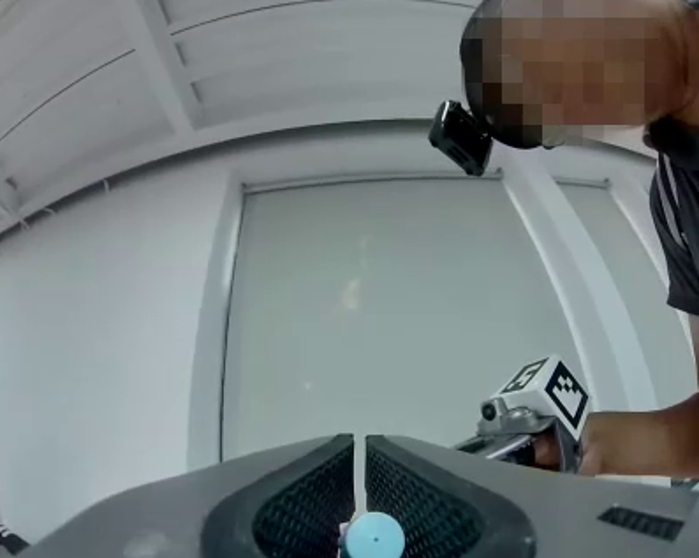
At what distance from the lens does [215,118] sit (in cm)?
130.5

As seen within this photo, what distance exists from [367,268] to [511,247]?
74.4 cm

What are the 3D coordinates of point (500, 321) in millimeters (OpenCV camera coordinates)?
(641, 169, 1023)

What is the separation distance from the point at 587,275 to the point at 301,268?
4.176 ft

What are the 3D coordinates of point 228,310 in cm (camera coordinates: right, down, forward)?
(-52.9, 13.1, 109.2)

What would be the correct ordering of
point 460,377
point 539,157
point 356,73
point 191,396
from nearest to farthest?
point 191,396
point 460,377
point 356,73
point 539,157

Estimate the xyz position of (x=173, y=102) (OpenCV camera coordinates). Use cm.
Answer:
(-86.9, -90.0, 107.8)

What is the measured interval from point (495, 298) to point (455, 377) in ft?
1.349

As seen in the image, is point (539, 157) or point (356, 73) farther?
point (539, 157)

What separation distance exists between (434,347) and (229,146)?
157.5 centimetres

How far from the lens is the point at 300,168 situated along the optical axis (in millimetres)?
1446

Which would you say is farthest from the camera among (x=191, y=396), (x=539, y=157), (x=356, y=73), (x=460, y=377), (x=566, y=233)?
(x=539, y=157)

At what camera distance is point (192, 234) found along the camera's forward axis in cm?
111.1

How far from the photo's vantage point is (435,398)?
34.68 inches

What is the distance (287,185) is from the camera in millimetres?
1464

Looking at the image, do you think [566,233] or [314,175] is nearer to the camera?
[566,233]

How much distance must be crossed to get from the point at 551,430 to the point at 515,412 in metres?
0.043

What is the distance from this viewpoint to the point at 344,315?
3.484ft

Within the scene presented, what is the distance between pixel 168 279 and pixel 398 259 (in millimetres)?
1005

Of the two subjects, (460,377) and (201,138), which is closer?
(460,377)

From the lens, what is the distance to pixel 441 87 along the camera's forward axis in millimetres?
1339

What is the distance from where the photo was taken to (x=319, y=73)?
4.107 ft

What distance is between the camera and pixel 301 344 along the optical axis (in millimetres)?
1006
